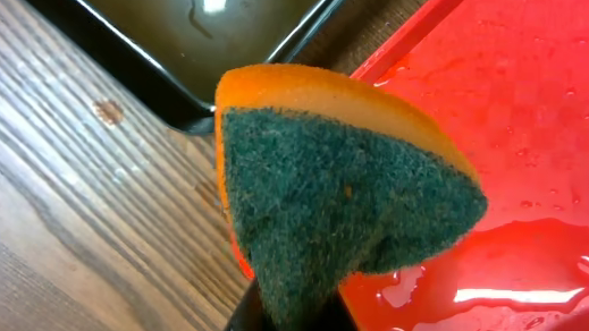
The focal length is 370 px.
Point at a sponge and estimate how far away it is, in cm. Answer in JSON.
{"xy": [341, 188], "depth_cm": 6.9}
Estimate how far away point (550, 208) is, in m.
0.20
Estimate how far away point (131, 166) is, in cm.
20.9
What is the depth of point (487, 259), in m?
0.21
